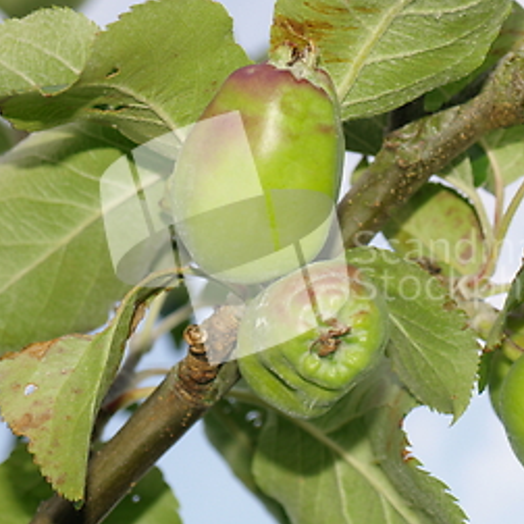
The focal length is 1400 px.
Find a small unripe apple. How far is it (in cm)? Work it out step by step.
Pixel: (260, 175)
Endpoints: (227, 281), (296, 65)
Span in the image = sqrt((296 - 227)^2 + (281 - 65)^2) = 227 px
Real span: about 3.0 cm
Distance from the camera = focal length * real span / span in the image = 1400 * 3.0 / 227 = 18.5 cm
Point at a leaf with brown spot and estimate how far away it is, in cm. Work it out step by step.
Pixel: (65, 394)
Endpoints: (34, 460), (132, 290)
Span in the image = sqrt((132 - 34)^2 + (460 - 290)^2) = 196 px
Real span: about 2.8 cm
Distance from the camera = focal length * real span / span in the image = 1400 * 2.8 / 196 = 20.0 cm
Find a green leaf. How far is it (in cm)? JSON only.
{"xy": [94, 65], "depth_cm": 19.5}
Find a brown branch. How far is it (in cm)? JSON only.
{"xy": [439, 140], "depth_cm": 22.8}
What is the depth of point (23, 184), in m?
0.24
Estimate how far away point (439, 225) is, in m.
0.26
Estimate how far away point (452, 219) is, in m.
0.26
